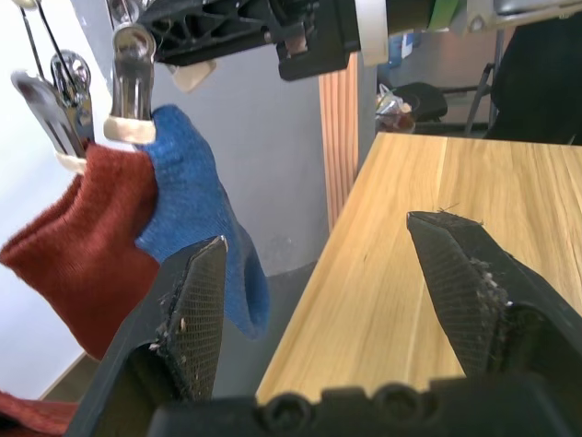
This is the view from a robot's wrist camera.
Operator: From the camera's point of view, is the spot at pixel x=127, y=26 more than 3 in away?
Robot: Yes
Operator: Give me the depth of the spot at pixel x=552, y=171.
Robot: ~17 in
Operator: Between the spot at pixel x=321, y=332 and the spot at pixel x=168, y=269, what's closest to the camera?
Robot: The spot at pixel x=168, y=269
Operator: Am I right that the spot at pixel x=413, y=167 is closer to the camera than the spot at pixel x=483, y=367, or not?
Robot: No
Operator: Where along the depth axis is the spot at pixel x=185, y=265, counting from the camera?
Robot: ~3 in
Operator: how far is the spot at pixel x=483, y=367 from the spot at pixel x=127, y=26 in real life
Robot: ~6 in
